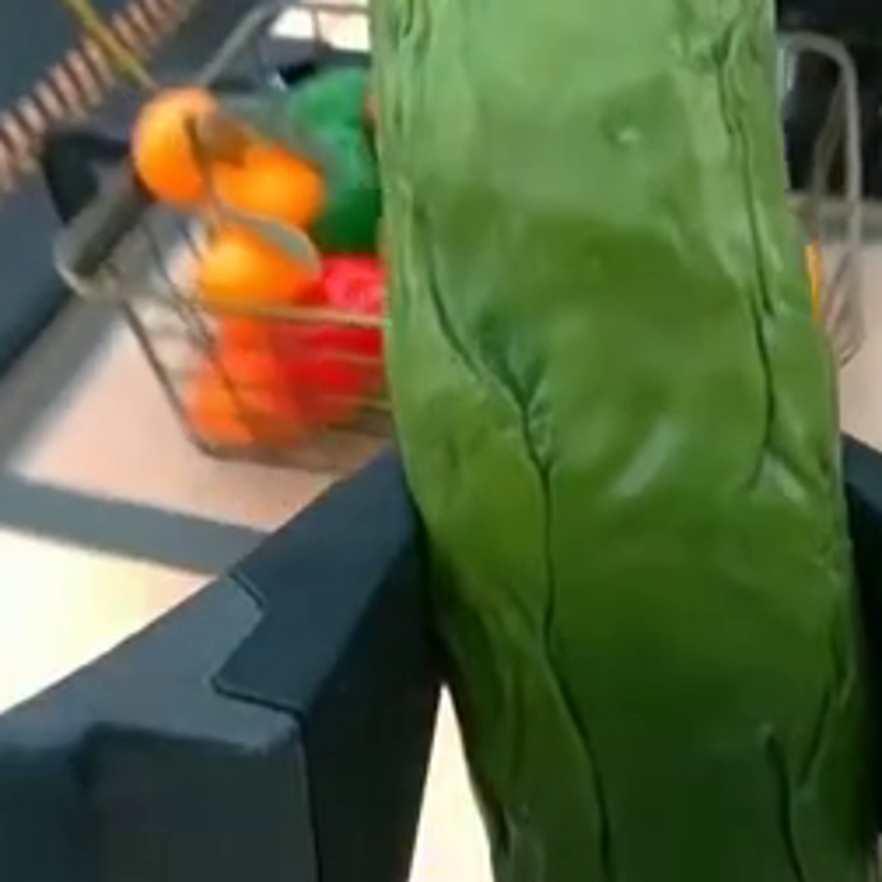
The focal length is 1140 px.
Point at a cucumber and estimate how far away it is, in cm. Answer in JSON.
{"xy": [610, 355], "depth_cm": 7.9}
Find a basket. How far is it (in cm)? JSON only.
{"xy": [267, 372], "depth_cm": 43.2}
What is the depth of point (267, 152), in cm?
42.2
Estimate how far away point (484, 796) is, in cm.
8.8
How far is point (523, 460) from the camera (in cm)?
8.0
